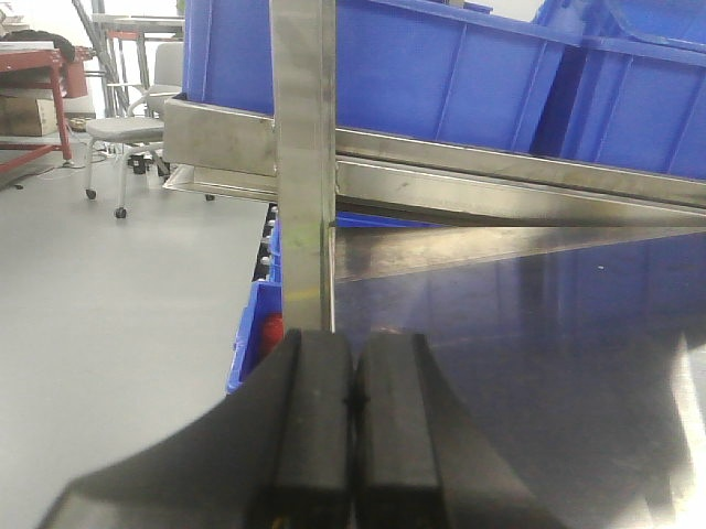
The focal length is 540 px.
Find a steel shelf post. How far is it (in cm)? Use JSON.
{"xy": [305, 166], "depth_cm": 59.8}
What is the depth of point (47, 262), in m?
2.401
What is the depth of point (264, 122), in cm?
62.9
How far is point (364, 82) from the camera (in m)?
0.662
